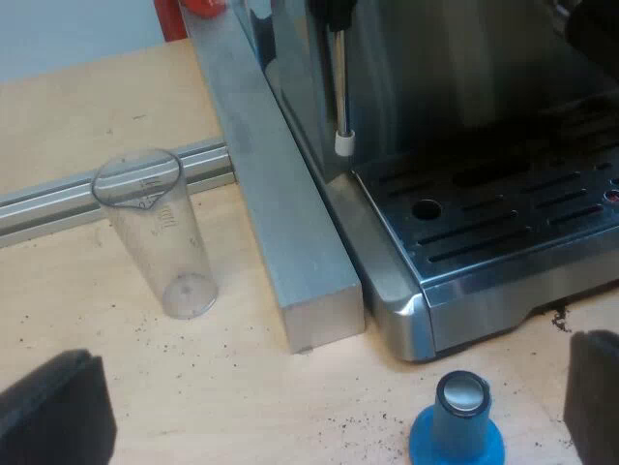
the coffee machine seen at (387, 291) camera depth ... 34.0 centimetres
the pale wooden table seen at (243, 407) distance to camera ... 35.9 centimetres
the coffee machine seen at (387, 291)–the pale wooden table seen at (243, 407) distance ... 11.4 centimetres
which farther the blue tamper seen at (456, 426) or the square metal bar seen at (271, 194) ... the square metal bar
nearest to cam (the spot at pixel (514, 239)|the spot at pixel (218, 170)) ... the spot at pixel (514, 239)
